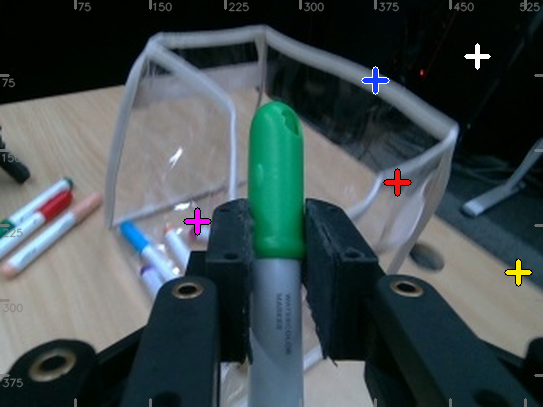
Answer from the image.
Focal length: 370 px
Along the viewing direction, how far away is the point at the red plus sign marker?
Around 23.5 cm.
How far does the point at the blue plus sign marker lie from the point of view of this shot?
It's 31.4 cm away.
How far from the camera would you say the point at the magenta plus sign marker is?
44.0 cm, roughly.
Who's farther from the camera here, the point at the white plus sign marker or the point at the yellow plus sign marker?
I'd go with the point at the white plus sign marker.
